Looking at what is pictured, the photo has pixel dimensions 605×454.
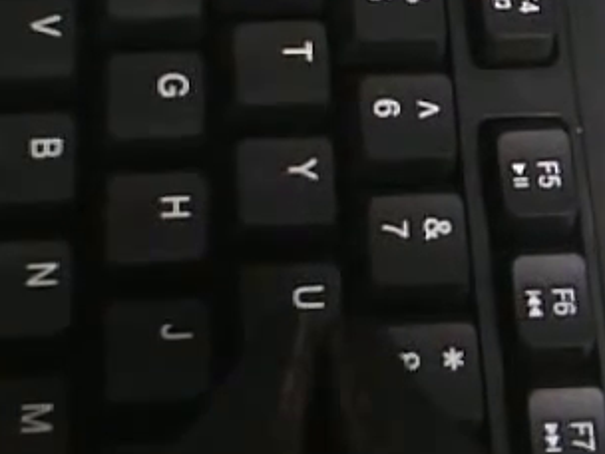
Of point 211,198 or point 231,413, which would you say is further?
point 211,198

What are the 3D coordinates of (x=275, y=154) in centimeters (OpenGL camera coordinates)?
(-0.4, 1.1, -14.5)

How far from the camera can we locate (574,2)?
0.512 feet

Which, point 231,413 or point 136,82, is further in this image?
point 136,82

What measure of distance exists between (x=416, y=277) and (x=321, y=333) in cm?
3.6

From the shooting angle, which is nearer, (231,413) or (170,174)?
(231,413)

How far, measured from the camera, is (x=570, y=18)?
0.510 ft

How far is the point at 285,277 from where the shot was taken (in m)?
0.141

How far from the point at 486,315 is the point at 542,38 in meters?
0.044

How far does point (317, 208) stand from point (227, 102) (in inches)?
0.83

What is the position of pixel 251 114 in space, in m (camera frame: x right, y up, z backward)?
(-0.008, 0.017, -0.147)

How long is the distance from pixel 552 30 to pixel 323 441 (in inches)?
3.15

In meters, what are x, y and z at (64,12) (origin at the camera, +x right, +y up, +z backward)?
(-0.036, 0.033, -0.148)

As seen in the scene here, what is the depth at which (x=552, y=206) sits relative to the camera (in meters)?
0.146

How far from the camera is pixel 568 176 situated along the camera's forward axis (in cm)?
14.7

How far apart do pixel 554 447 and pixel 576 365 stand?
12mm

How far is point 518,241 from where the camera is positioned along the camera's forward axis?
0.145 m

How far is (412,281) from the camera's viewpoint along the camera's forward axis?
14.2cm

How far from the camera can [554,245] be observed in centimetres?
14.6

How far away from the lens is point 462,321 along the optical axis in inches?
5.63

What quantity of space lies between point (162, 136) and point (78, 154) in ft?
0.041
